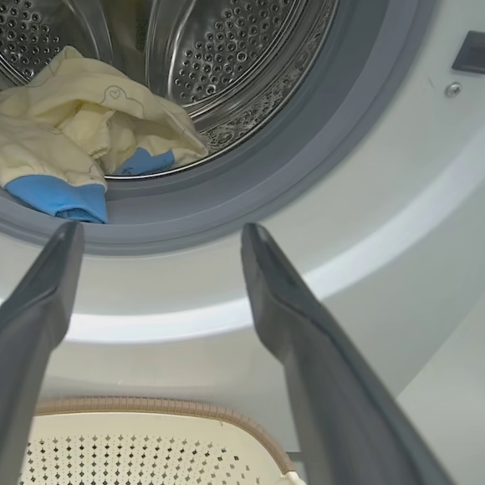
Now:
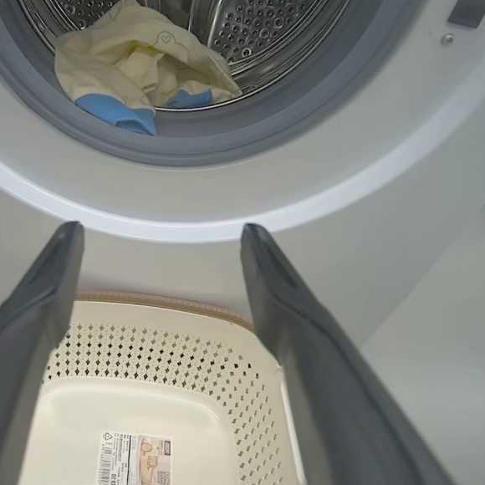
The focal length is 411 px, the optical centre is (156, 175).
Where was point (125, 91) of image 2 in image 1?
[69, 162]
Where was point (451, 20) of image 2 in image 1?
[456, 66]
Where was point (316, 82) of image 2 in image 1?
[297, 148]
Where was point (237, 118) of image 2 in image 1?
[207, 187]
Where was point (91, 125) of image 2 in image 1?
[25, 217]
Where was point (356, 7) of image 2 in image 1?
[337, 55]
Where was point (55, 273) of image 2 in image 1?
on the gripper
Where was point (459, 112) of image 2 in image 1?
[473, 173]
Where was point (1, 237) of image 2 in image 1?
out of view
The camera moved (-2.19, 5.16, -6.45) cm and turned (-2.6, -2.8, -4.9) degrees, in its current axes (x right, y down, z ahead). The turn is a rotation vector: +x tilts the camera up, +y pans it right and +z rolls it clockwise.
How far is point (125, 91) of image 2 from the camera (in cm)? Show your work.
Match in image 1: (69, 162)
Lens distortion: small
Corrected for the turn = (69, 162) rotated by (2.6, 2.8, 4.9) degrees = (92, 137)
Disparity in y = 137 - 91 = 46 px
Pixels from centre = 137 - 175 = -38 px
Depth = (focal length * move down - pixels from centre * move ahead) / disparity = (411 * 5.16 - (-38) * (-6.45)) / 46 = (2120.76 - 245.1) / 46 = 1875.66 / 46 = 40.8 cm
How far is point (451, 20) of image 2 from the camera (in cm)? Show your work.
Match in image 1: (456, 66)
Lens distortion: too large to triangulate
Depth ≈ 27.4 cm
